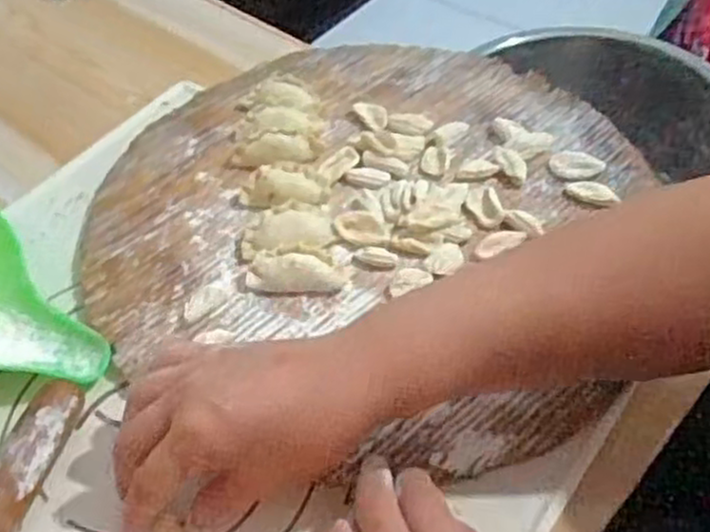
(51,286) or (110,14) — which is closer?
(51,286)

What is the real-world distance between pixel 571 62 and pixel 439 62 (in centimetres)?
27.6

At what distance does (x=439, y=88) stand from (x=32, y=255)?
0.309 meters

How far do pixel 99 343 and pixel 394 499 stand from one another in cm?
19.9

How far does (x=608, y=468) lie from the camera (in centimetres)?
38.9

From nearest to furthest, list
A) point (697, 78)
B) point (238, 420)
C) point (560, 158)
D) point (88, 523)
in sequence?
1. point (238, 420)
2. point (88, 523)
3. point (560, 158)
4. point (697, 78)

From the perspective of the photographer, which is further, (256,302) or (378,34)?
(378,34)

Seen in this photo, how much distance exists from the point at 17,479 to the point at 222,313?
13.9 cm

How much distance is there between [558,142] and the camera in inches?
20.77

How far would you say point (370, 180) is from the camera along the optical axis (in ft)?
1.654

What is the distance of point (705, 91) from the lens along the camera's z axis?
2.615 ft

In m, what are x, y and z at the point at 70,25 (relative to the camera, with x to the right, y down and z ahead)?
(-0.247, -0.210, 0.653)

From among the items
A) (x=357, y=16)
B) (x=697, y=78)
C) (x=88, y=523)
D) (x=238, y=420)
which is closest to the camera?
(x=238, y=420)

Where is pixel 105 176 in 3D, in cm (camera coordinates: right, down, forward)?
(-17.7, -6.4, 53.2)

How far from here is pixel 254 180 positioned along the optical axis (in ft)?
1.616

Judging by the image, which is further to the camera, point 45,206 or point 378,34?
point 378,34

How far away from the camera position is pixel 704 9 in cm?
89.0

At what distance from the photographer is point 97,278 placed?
18.27 inches

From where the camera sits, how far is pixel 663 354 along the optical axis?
1.170ft

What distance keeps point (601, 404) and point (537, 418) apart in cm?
3.3

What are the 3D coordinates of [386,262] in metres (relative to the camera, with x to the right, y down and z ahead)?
(0.019, -0.002, 0.462)

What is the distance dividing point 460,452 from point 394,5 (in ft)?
4.914

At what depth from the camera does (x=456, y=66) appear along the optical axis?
58.6 centimetres
